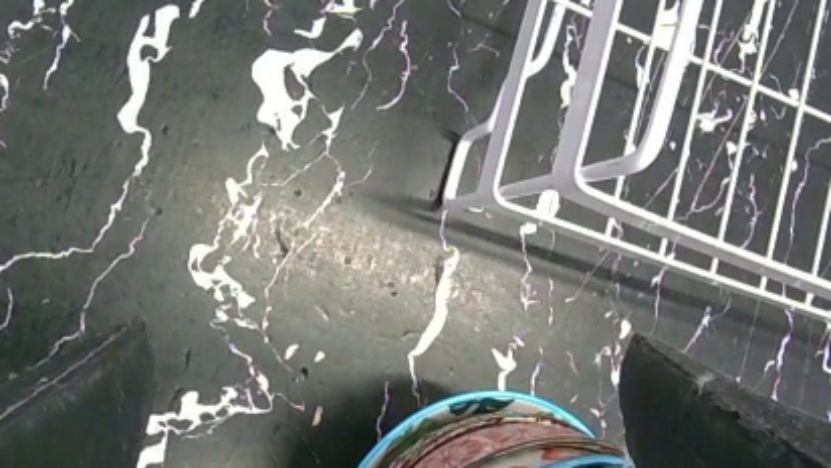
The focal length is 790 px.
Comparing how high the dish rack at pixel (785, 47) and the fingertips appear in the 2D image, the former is higher.
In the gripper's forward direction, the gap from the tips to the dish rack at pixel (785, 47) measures 25.3 centimetres.
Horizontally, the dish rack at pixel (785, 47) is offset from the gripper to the right.
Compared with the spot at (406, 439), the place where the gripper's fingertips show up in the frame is higher.
